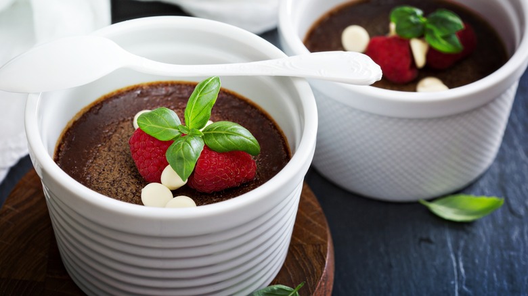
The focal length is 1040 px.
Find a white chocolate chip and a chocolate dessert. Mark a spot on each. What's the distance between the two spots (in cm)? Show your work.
White chocolate chip: pixel (156, 195), depth ≈ 32.1 cm
Chocolate dessert: pixel (115, 128), depth ≈ 35.1 cm
Offset in the image plane ≈ 2.7 cm
Depth offset = 35.1 - 32.1 = 3.0 cm
Straight-line distance = √(offset in the image plane² + depth offset²) = √(2.7² + 3.0²) = 4.0 cm
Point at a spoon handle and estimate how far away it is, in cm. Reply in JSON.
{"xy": [281, 67], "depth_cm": 33.4}
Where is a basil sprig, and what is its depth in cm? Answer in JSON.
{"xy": [195, 130], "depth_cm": 31.9}
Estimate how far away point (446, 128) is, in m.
0.380
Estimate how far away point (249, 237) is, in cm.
31.0
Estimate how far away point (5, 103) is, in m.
0.418
